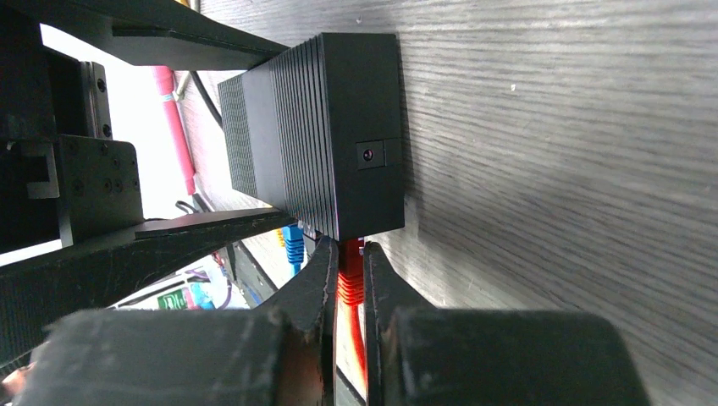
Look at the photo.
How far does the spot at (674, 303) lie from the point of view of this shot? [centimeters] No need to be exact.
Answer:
8 cm.
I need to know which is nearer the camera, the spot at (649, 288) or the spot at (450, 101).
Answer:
The spot at (649, 288).
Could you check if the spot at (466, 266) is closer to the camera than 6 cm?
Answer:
No.
